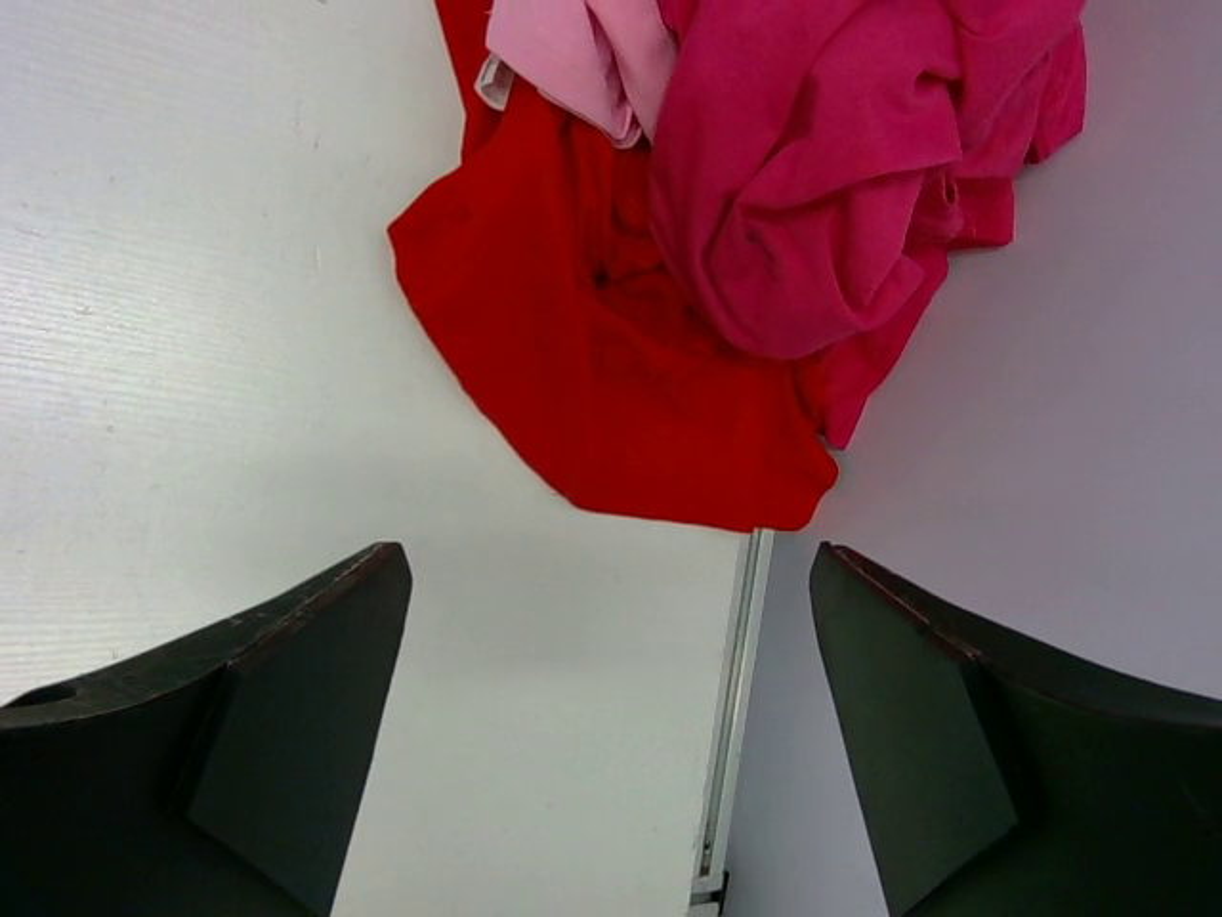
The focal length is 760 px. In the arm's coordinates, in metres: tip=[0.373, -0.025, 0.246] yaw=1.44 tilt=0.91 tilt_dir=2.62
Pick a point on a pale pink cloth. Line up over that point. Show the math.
Pale pink cloth: at (596, 56)
Going straight down, the gripper lands at: (394, 481)
Error right in the image ≈ 0.074 m
Error up in the image ≈ 0.185 m
Image right, in the arm's axes = (cos(yaw), sin(yaw)) = (cos(1.44), sin(1.44)) = (0.130, 0.991)
Image up, in the arm's axes = (-sin(yaw), cos(yaw)) = (-0.991, 0.130)
Move = error right × image right + error up × image up = 0.074 × (0.130, 0.991) + 0.185 × (-0.991, 0.130) = (-0.174, 0.097) m
Target = tip + move = (0.373, -0.025) + (-0.174, 0.097) = (0.199, 0.072) m
Length of the move = √((-0.174)² + 0.097²) = 0.199 m
Lined up before moving (within 0.02 m)? 0.199 ≥ 0.02, so no
